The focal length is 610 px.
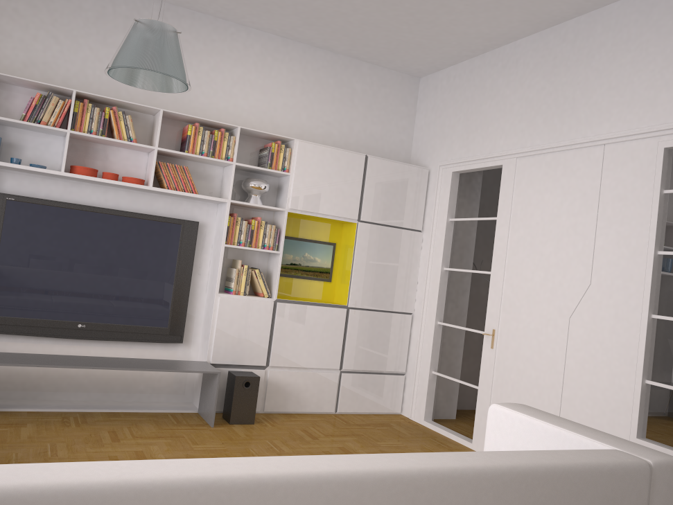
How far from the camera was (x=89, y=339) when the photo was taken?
198 inches

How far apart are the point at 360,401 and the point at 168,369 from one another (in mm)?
2025

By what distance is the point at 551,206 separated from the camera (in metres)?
4.72

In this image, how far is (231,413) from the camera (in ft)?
16.4

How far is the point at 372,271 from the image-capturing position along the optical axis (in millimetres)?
5936

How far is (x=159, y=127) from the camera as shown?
5005mm

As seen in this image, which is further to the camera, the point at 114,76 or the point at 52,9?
the point at 52,9

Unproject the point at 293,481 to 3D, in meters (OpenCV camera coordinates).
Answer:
(-0.10, 0.54, 1.45)

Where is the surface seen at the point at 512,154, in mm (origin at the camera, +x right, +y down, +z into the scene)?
(1468, -821, 5122)

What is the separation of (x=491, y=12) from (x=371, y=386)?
138 inches

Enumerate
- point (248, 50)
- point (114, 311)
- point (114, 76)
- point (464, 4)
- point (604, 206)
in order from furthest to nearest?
point (248, 50) > point (114, 311) > point (464, 4) > point (604, 206) > point (114, 76)

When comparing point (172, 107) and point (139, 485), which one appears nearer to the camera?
point (139, 485)

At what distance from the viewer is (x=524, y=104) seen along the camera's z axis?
511cm

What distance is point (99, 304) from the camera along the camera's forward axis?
503 centimetres

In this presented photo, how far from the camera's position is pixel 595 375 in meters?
4.20

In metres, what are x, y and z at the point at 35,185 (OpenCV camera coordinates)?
(-2.40, -0.54, 4.86)

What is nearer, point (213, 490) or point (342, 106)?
point (213, 490)

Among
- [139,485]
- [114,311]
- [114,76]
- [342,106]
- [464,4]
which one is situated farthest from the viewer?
[342,106]

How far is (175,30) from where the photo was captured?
334cm

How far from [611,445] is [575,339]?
7.57 feet

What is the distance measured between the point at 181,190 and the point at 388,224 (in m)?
2.01

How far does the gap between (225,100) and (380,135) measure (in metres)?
1.67

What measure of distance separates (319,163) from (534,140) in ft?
6.19
